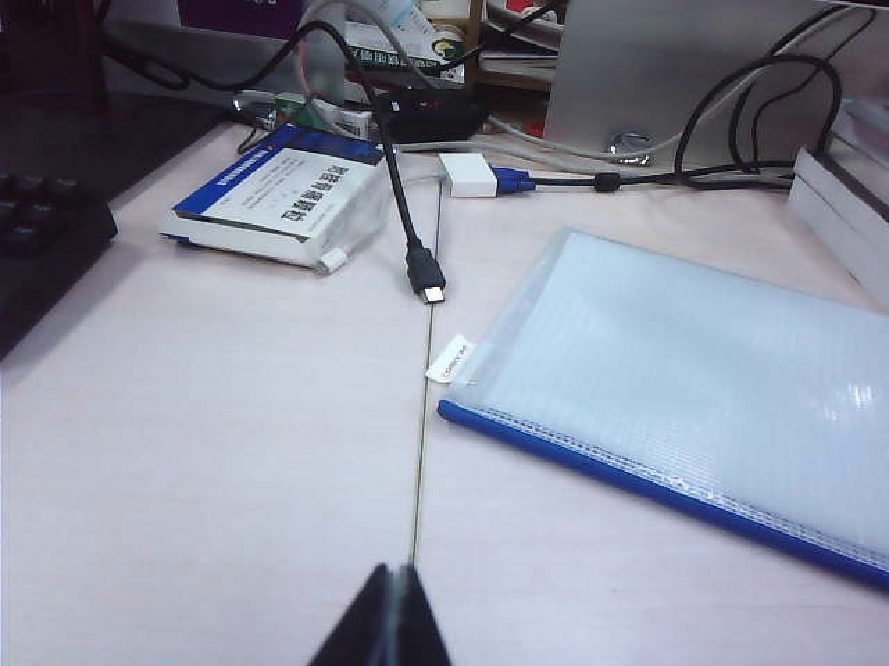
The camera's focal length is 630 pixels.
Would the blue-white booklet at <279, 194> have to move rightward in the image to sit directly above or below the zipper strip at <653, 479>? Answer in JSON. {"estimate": "yes"}
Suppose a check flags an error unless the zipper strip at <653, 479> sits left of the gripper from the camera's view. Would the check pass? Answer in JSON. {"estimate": "no"}
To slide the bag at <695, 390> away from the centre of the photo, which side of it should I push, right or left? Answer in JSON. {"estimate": "left"}
